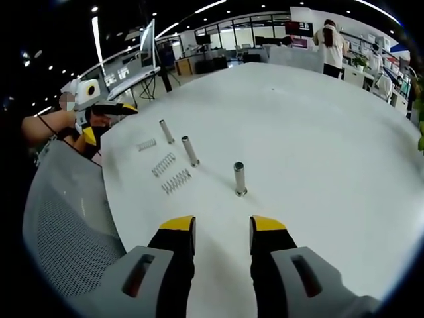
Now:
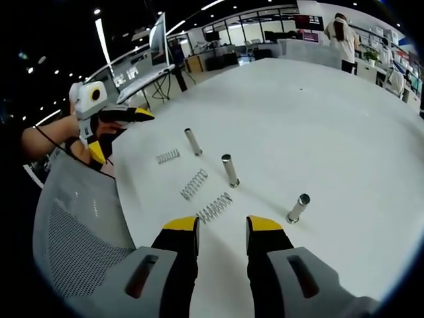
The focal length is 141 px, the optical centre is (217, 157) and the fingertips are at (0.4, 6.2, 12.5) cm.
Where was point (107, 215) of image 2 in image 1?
[94, 201]
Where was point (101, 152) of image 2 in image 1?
[94, 138]
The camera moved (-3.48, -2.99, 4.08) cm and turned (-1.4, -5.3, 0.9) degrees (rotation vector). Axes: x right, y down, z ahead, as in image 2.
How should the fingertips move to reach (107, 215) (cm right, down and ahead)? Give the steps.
Match in image 1: (94, 201)
Lens distortion: too large to triangulate
Depth ≈ 19.5 cm
Right of the camera ≈ -21.7 cm
Down from the camera ≈ 11.5 cm
Offset = (right, down, depth) - fingertips = (-21.7, 11.5, 19.5) - (0.4, 6.2, 12.5) = (-22.1, 5.3, 7.0) cm
Would closing now pinch that exact spot? no
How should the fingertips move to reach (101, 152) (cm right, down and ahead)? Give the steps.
Match in image 1: (94, 138)
Lens distortion: too large to triangulate
Depth ≈ 15.8 cm
Right of the camera ≈ -17.6 cm
Down from the camera ≈ -0.7 cm
Offset = (right, down, depth) - fingertips = (-17.6, -0.7, 15.8) - (0.4, 6.2, 12.5) = (-18.0, -6.9, 3.3) cm
Would closing now pinch that exact spot? no
